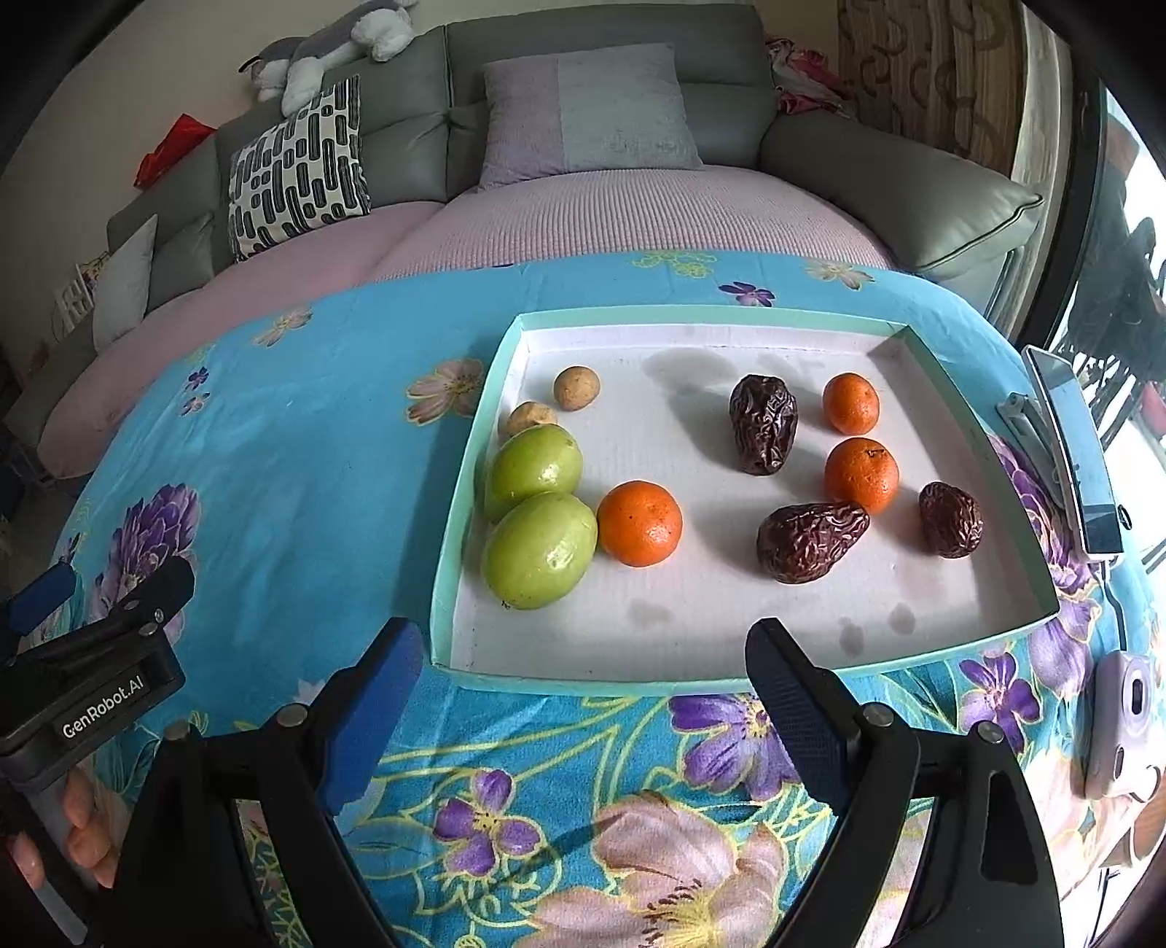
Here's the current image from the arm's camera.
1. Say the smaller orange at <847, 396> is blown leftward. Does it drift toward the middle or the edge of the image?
the middle
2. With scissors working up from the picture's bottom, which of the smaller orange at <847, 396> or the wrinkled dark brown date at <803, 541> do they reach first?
the wrinkled dark brown date
